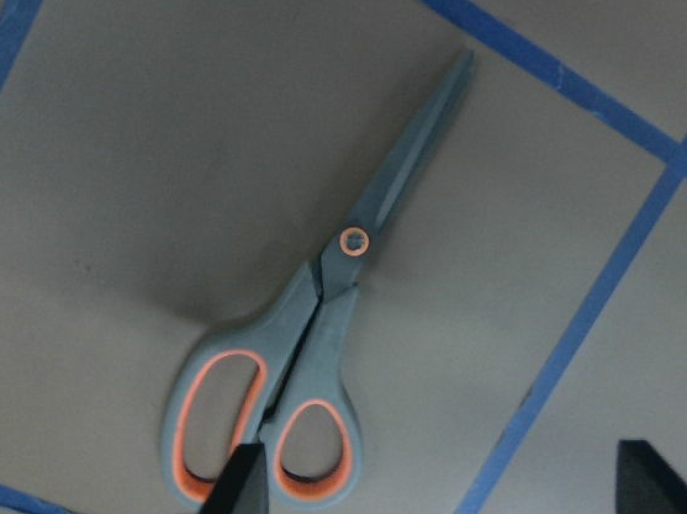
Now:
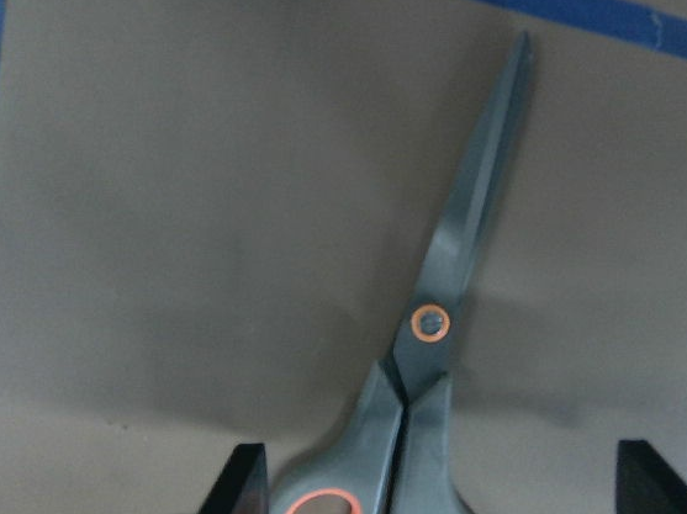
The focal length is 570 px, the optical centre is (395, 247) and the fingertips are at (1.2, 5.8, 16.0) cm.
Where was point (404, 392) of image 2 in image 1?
[322, 289]
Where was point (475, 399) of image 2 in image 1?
[371, 311]
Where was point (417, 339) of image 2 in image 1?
[341, 251]
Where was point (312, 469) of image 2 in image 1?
[236, 332]
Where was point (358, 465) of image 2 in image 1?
[273, 336]
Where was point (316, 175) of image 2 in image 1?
[295, 109]
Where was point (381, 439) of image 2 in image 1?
[296, 320]
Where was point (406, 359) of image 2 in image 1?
[329, 264]
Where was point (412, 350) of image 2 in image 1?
[335, 259]
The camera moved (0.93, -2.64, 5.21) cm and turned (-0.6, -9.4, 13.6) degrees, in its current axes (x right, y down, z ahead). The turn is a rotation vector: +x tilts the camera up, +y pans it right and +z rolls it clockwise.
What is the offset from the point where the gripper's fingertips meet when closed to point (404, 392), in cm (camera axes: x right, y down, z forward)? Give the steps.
Same point in image 1: (322, 289)
Lens distortion: small
With the camera's turn undone = (322, 289) rotated by (0.6, 9.4, -13.6) degrees = (426, 288)
Disparity in y = 288 - 392 = -104 px
Pixels from centre = 288 - 247 = 41 px
Depth = (focal length · move down - pixels from centre · move ahead) / disparity = (570 · (-2.64) - 41 · 5.21) / (-104) = (-1504.8 - 213.61) / (-104) = -1718.41 / (-104) = 16.5 cm
Right of the camera = (x - centre x) · depth / focal length = (404 - 395) · 16.5 / 570 = 0.3 cm
Down from the camera = (y - centre y) · depth / focal length = (392 - 247) · 16.5 / 570 = 4.2 cm
Offset = (right, down, depth) - fingertips = (0.3, 4.2, 16.5) - (1.2, 5.8, 16.0) = (-0.9, -1.6, 0.5) cm
If I closed now, would that point be between the fingertips? maybe
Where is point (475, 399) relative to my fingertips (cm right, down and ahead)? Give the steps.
Same point in image 1: (371, 311)
Lens distortion: small
With the camera's turn undone = (371, 311) rotated by (0.6, 9.4, -13.6) degrees = (479, 298)
Disparity in y = 298 - 399 = -101 px
Pixels from centre = 298 - 247 = 51 px
Depth = (focal length · move down - pixels from centre · move ahead) / disparity = (570 · (-2.64) - 51 · 5.21) / (-101) = (-1504.8 - 265.71) / (-101) = -1770.51 / (-101) = 17.5 cm
Right of the camera = (x - centre x) · depth / focal length = (475 - 395) · 17.5 / 570 = 2.5 cm
Down from the camera = (y - centre y) · depth / focal length = (399 - 247) · 17.5 / 570 = 4.7 cm
Offset = (right, down, depth) - fingertips = (2.5, 4.7, 17.5) - (1.2, 5.8, 16.0) = (1.3, -1.1, 1.5) cm
If I closed now, would that point be between the fingertips? no
